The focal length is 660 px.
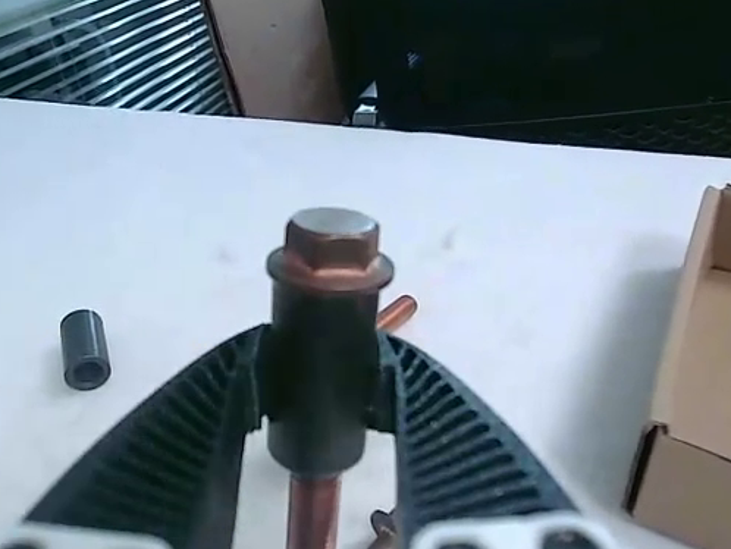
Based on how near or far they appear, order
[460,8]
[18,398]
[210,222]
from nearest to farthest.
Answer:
[18,398] < [210,222] < [460,8]

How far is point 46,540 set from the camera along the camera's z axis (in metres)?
0.076

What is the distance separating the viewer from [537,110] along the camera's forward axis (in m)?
0.790

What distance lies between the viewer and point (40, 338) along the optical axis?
30.0 cm

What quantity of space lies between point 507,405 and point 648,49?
0.622 metres

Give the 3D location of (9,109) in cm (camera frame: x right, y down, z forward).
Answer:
(-30.1, -14.0, 54.7)

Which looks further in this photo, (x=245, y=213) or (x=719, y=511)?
(x=245, y=213)

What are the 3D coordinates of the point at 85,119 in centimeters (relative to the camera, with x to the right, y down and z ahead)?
(-22.3, -12.4, 51.9)

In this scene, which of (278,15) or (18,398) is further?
(278,15)

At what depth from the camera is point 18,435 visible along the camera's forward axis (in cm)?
25.3

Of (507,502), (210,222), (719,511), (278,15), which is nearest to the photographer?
(507,502)

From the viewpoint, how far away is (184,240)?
36.3 cm

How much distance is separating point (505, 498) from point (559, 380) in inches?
7.29

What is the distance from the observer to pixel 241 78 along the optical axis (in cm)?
133.4

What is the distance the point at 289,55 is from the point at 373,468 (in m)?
1.359

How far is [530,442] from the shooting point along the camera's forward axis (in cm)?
23.9

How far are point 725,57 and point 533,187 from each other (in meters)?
0.488

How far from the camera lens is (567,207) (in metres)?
0.372

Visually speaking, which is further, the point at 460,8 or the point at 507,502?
the point at 460,8

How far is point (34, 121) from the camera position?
52.2cm

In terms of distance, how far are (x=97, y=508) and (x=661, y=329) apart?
25.7 centimetres

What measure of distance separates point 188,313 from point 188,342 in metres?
0.021

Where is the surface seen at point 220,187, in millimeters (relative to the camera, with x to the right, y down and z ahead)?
(-91, -55, 414)
